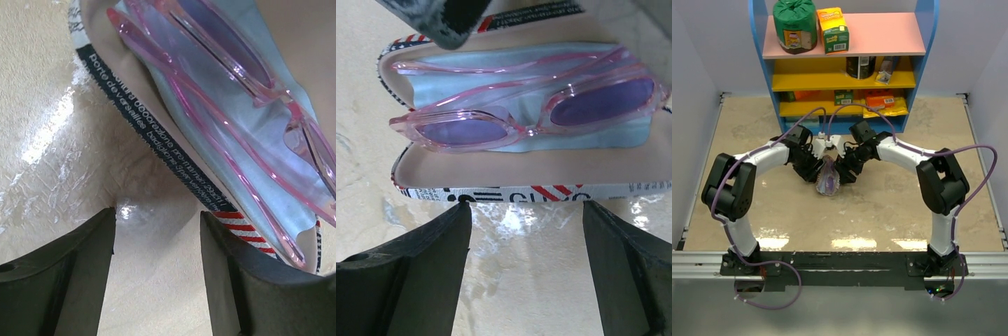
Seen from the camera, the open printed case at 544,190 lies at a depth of 12.7 cm.
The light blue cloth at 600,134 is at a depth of 15.2 cm.
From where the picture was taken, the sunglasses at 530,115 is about 15.0 cm away.
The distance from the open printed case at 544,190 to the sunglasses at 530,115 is 4.5 cm.
